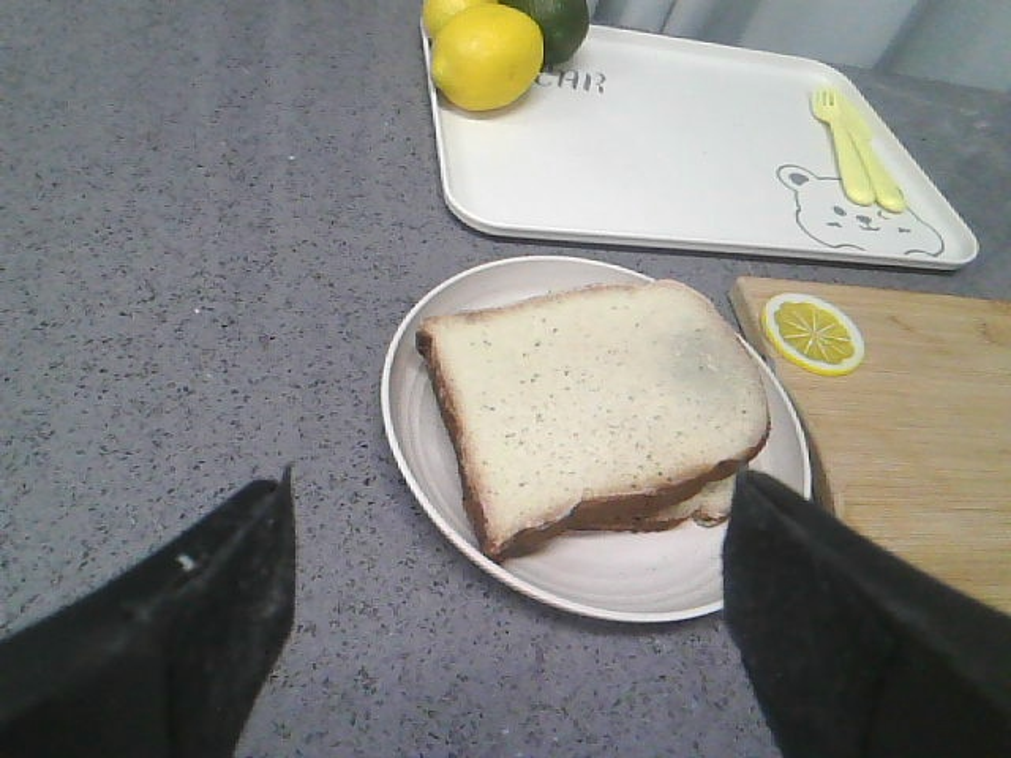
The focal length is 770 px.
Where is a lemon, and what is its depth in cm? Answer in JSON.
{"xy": [809, 330], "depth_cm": 43.2}
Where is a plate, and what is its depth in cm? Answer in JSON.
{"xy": [602, 575], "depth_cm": 32.1}
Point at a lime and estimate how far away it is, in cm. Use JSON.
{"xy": [559, 38], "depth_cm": 56.1}
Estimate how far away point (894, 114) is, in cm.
68.1
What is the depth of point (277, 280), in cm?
39.5
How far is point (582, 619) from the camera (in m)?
0.311
